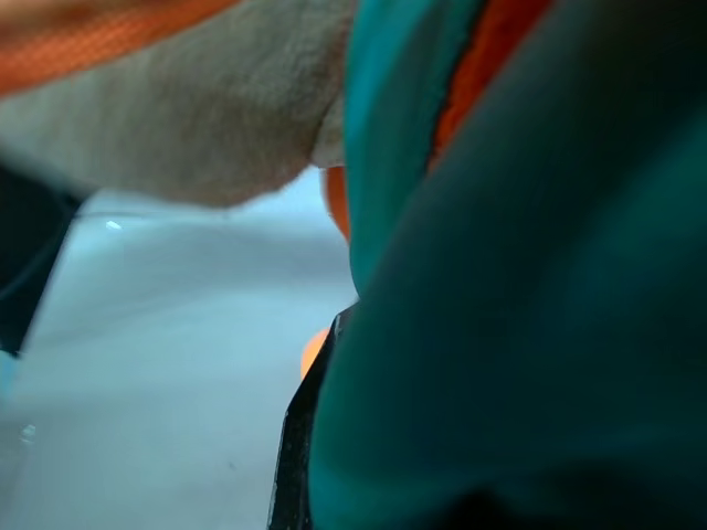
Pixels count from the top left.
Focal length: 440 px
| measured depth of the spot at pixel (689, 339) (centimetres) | 5.1 |
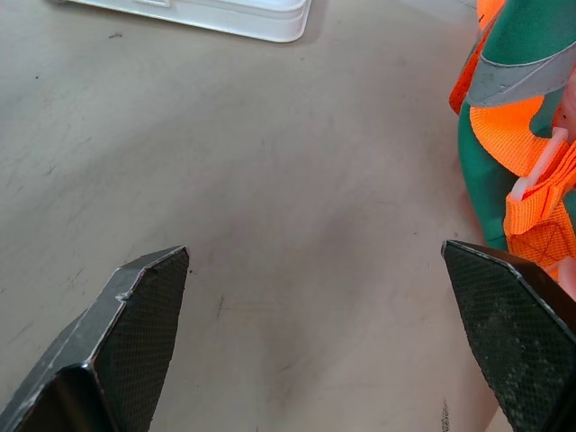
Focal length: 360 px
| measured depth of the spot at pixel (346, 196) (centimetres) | 18.0 |
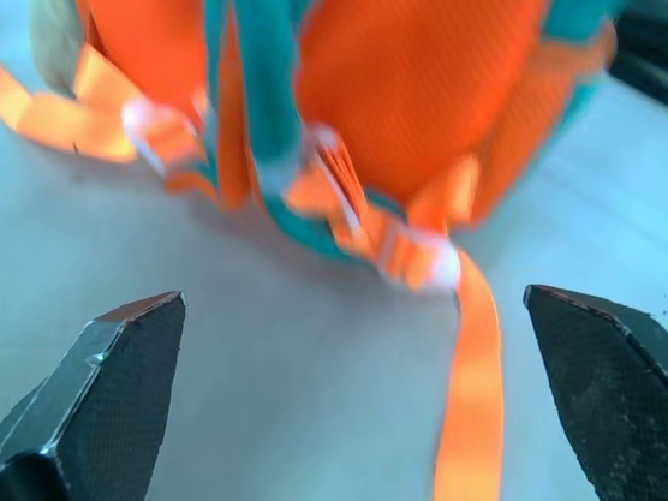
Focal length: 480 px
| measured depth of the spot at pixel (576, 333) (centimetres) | 8.7 |
